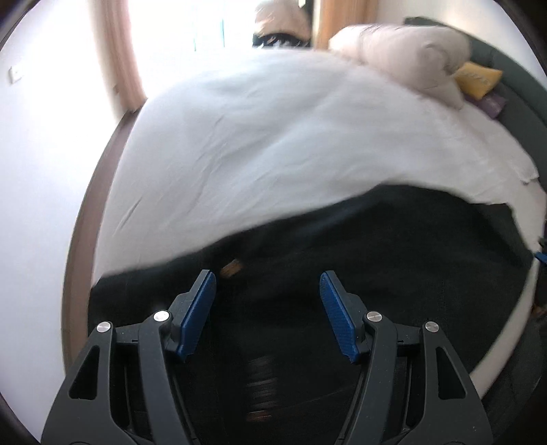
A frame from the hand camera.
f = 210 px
For the spot at pixel column 186, row 126 versus the spot at pixel column 163, row 102, the deeper object is the spot at pixel column 163, row 102.
The spot at pixel column 243, row 206 appears at a camera distance of 9 inches.
In the depth comparison of the spot at pixel column 425, row 119 and the spot at pixel column 305, row 341, the closer one is the spot at pixel column 305, row 341.
The distance from the camera to the spot at pixel column 113, row 258 is 7 inches.
